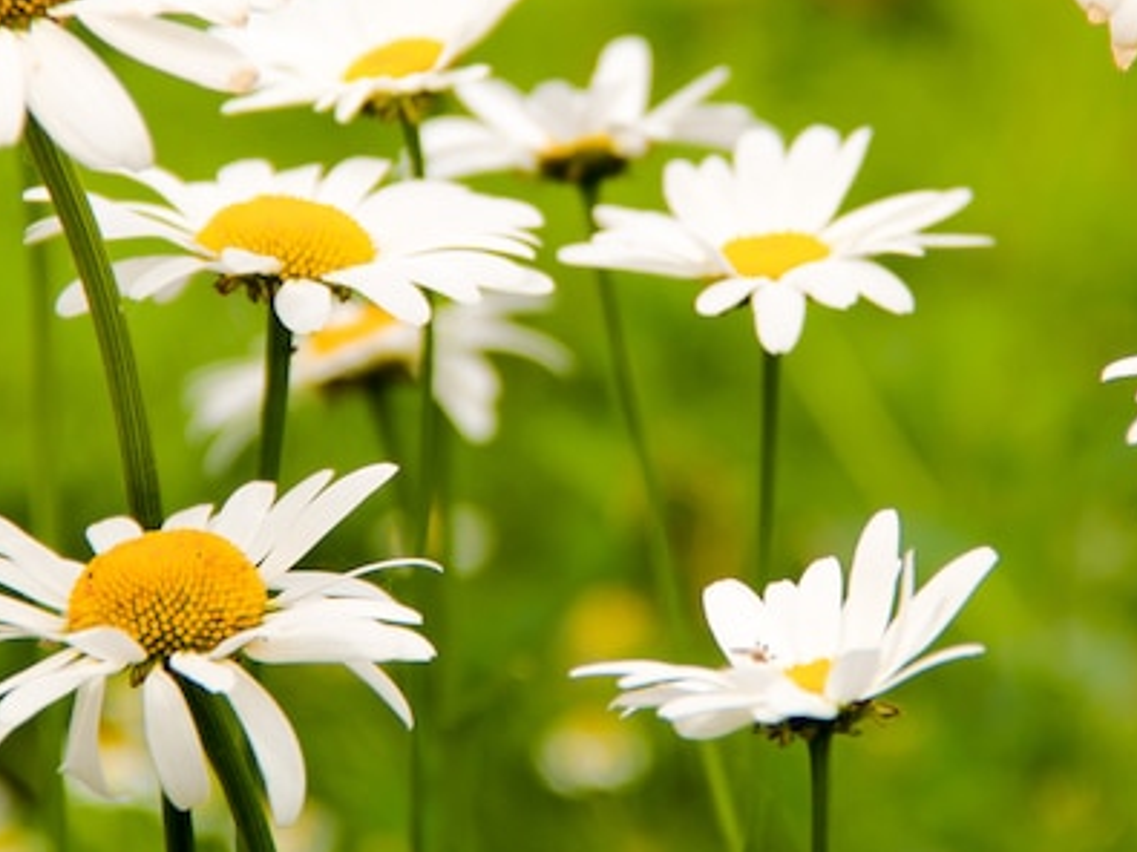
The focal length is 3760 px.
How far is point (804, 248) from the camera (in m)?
0.495
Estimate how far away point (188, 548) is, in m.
0.416
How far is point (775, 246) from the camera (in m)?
0.495
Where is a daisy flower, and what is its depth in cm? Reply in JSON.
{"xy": [165, 626], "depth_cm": 40.9}
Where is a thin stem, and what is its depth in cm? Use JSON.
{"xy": [634, 430], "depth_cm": 50.1}
